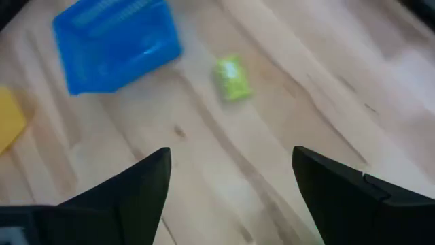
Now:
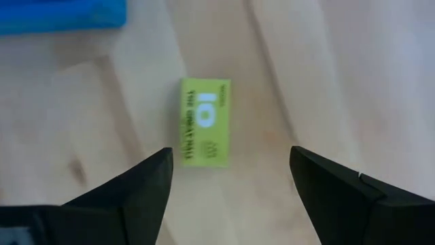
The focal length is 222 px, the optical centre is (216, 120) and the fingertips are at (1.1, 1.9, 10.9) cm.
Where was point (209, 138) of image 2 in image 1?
[236, 81]
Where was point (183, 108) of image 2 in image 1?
[219, 73]
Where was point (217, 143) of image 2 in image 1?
[241, 82]
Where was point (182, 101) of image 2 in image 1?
[218, 70]
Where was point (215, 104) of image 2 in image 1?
[235, 66]
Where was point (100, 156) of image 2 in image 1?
[187, 119]
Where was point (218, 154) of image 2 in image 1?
[243, 88]
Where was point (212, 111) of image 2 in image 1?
[234, 69]
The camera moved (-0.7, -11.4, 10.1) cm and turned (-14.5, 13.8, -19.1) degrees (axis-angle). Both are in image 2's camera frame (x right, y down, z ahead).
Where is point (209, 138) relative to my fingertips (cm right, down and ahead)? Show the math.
Same point in image 1: (236, 81)
Lens distortion: small
With the camera's turn undone = (236, 81) rotated by (14.5, -13.8, 19.1) degrees = (205, 20)
Disparity in y = 20 - 138 = -118 px
Pixels from centre = 20 - 120 = -100 px
Depth = (focal length × move down - pixels from centre × move ahead) / disparity = (222 × (-11.4) - (-100) × 10.1) / (-118) = (-2530.8 - (-1010)) / (-118) = -1520.8 / (-118) = 12.9 cm
Right of the camera = (x - centre x) × depth / focal length = (209 - 216) × 12.9 / 222 = -0.4 cm
Down from the camera = (y - centre y) × depth / focal length = (138 - 120) × 12.9 / 222 = 1.0 cm
Offset = (right, down, depth) - fingertips = (-0.4, 1.0, 12.9) - (1.1, 1.9, 10.9) = (-1.5, -0.9, 2.0) cm
Would the fingertips close on that exact spot? no
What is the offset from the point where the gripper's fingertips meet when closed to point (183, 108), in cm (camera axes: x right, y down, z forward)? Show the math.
Same point in image 1: (219, 73)
Lens distortion: small
With the camera's turn undone = (219, 73) rotated by (14.5, -13.8, 19.1) degrees = (190, 4)
Disparity in y = 4 - 108 = -104 px
Pixels from centre = 4 - 120 = -116 px
Depth = (focal length × move down - pixels from centre × move ahead) / disparity = (222 × (-11.4) - (-116) × 10.1) / (-104) = (-2530.8 - (-1171.6)) / (-104) = -1359.2 / (-104) = 13.1 cm
Right of the camera = (x - centre x) × depth / focal length = (183 - 216) × 13.1 / 222 = -1.9 cm
Down from the camera = (y - centre y) × depth / focal length = (108 - 120) × 13.1 / 222 = -0.7 cm
Offset = (right, down, depth) - fingertips = (-1.9, -0.7, 13.1) - (1.1, 1.9, 10.9) = (-3.0, -2.6, 2.2) cm
Would the fingertips close on that exact spot? no
